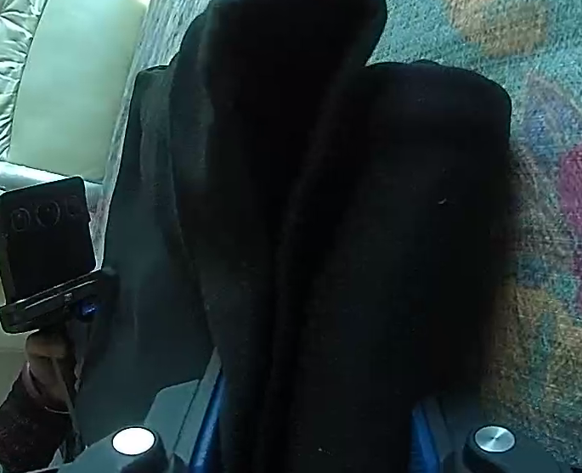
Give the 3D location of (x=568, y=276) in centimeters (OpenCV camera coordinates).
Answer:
(6.2, 1.0, 10.7)

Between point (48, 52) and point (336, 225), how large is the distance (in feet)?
4.58

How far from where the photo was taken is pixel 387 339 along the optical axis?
0.10m

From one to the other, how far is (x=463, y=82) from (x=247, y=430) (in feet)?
0.28

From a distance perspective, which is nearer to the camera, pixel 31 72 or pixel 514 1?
pixel 514 1

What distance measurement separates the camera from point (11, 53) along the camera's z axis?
1224 millimetres

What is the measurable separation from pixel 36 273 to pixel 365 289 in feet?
1.30

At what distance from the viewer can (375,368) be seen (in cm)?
9.8

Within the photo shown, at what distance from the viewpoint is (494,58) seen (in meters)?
0.14

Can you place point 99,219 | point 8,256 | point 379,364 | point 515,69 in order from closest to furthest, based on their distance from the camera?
point 379,364, point 515,69, point 8,256, point 99,219

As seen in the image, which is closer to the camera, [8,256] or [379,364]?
[379,364]

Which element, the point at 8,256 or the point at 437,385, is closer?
the point at 437,385

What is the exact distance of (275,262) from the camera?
105 millimetres

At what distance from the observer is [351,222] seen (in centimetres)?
10.4

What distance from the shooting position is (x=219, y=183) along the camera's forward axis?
0.10m

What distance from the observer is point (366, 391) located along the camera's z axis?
0.320ft

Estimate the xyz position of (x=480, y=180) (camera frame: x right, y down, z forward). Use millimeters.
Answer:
(40, -12, 107)

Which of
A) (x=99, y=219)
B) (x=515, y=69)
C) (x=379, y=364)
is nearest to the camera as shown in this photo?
(x=379, y=364)

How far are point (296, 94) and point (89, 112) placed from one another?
1300mm

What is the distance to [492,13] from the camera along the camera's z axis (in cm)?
13.8

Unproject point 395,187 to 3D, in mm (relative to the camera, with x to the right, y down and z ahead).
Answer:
(21, -10, 105)

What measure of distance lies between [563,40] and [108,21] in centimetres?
137.9

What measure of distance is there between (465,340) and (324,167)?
47 millimetres
